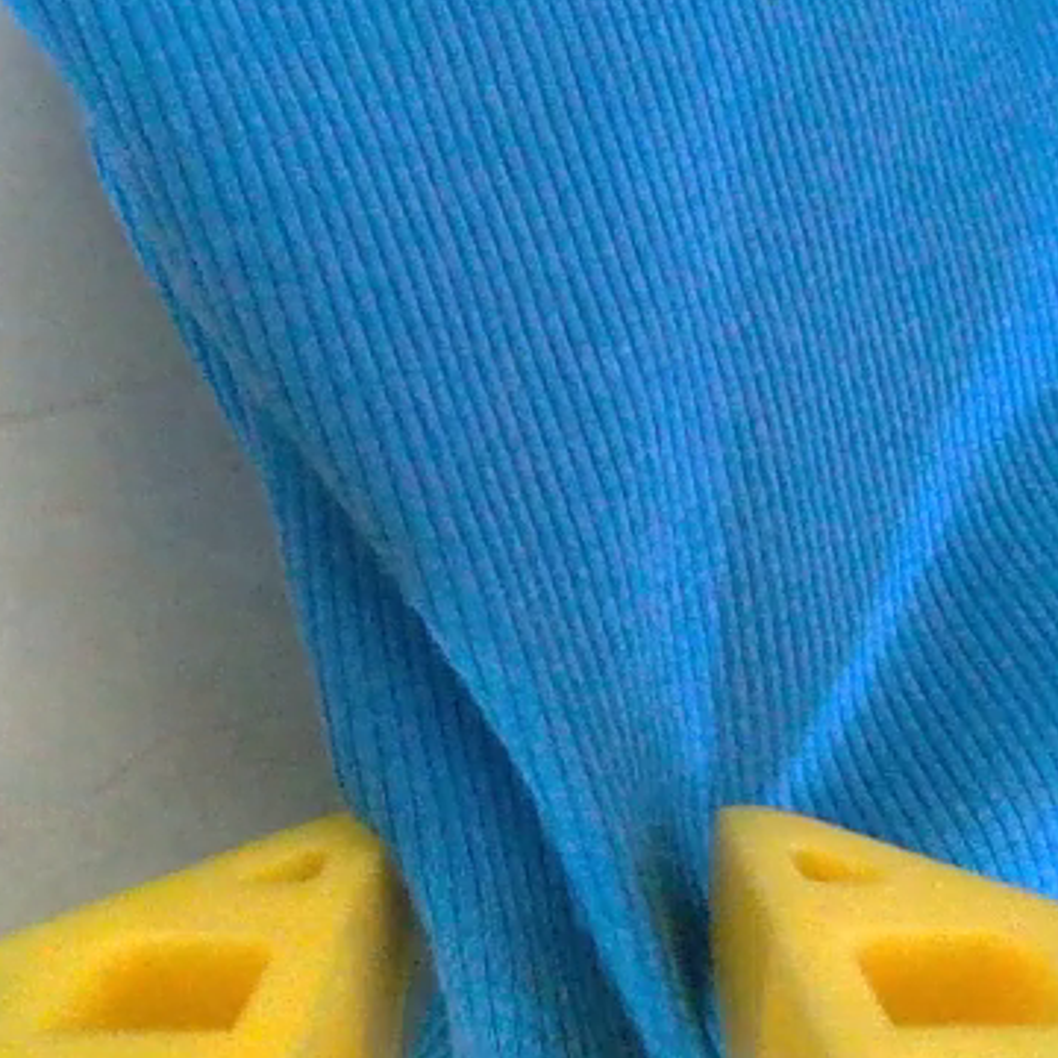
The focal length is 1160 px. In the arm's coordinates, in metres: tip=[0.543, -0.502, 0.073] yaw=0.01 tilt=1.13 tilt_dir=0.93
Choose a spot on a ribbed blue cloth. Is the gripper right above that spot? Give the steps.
Ribbed blue cloth: at (844, 327)
Where the gripper would land: (560, 869)
Error right in the image ≈ 0.015 m
Error up in the image ≈ 0.047 m
Image right, in the arm's axes = (cos(yaw), sin(yaw)) = (cos(0.01), sin(0.01)) = (1.000, 0.010)
Image up, in the arm's axes = (-sin(yaw), cos(yaw)) = (-0.010, 1.000)
Move = error right * image right + error up * image up = 0.015 * (1.000, 0.010) + 0.047 * (-0.010, 1.000) = (0.015, 0.047) m
New position = tip + move = (0.543, -0.502) + (0.015, 0.047) = (0.558, -0.455) m
Length of the move = sqrt(0.015^2 + 0.047^2) = 0.049 m
Lined up (within 0.02 m)? 0.049 >= 0.02, so no
